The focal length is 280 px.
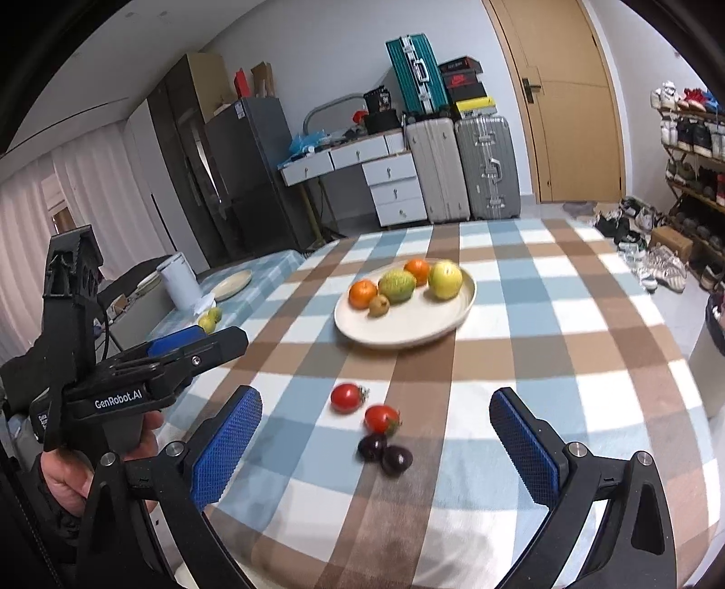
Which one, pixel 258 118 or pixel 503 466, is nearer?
pixel 503 466

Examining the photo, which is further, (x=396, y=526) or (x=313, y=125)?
(x=313, y=125)

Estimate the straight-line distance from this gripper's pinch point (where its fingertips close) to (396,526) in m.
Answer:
0.13

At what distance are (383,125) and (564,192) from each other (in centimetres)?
157.6

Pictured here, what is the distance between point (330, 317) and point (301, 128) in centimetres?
235.8

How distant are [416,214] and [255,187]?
51.36 inches

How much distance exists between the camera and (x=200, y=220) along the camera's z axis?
2.39 meters

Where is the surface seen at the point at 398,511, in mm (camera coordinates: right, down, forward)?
(18, 152, 175)

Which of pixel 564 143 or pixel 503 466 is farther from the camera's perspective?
pixel 564 143

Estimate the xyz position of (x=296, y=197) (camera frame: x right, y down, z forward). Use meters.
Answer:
(-0.660, -0.966, 2.113)

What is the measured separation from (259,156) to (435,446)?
223.4 centimetres

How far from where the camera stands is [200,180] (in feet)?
6.86

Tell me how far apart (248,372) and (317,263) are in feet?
1.15

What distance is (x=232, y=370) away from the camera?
0.39m

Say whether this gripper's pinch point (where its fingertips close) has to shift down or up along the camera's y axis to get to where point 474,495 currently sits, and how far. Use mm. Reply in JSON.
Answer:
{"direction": "down", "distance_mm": 101}

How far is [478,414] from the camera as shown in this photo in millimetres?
228

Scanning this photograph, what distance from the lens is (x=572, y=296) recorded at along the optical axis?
1.015 ft

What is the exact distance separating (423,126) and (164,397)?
1.83 metres

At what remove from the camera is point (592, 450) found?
0.510 ft

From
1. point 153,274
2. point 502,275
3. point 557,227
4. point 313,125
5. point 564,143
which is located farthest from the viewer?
point 313,125

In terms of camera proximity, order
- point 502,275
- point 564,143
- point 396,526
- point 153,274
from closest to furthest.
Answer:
point 396,526 < point 502,275 < point 153,274 < point 564,143

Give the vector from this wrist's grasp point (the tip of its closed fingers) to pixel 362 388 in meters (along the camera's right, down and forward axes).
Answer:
(-0.014, 0.039, 0.144)

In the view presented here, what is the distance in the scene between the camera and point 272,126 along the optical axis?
180.7 centimetres

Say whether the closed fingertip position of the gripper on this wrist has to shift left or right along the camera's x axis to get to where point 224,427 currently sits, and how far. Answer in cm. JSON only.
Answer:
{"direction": "left", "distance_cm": 5.2}

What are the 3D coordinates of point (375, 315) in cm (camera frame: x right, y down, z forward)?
(0.0, 0.2, 38.6)

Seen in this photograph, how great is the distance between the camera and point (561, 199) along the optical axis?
1832mm

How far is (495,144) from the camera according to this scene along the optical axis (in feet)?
4.43
